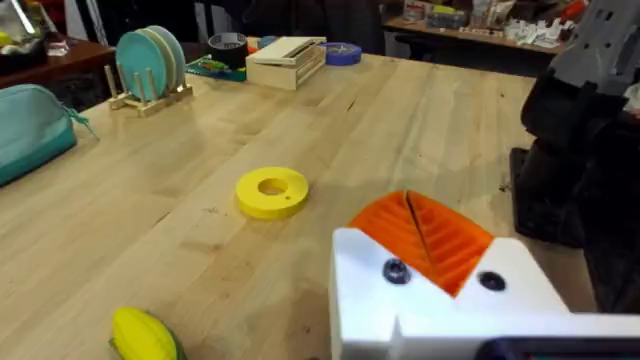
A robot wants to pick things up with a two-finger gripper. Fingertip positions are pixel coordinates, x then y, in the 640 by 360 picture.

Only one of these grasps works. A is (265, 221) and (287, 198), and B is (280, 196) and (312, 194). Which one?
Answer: B

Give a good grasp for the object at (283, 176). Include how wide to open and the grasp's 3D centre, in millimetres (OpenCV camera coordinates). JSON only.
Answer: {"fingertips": [[270, 191], [285, 229]], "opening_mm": 73, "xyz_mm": [-47, 31, 436]}

